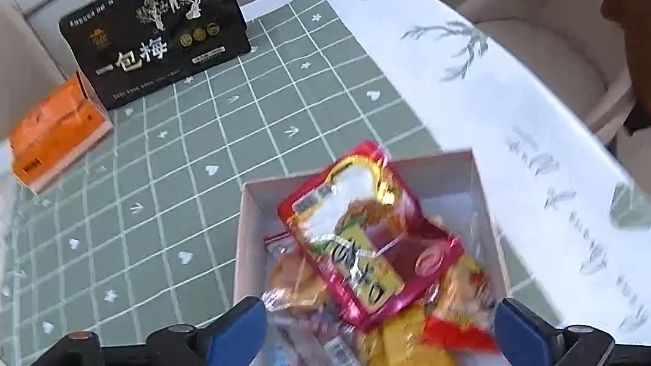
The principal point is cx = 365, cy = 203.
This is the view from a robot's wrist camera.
1. With the camera at the origin and axes x right, y up, z backward, what are the coordinates of the red snack packet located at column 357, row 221 in inches?
(-0.6, -0.8, -13.8)
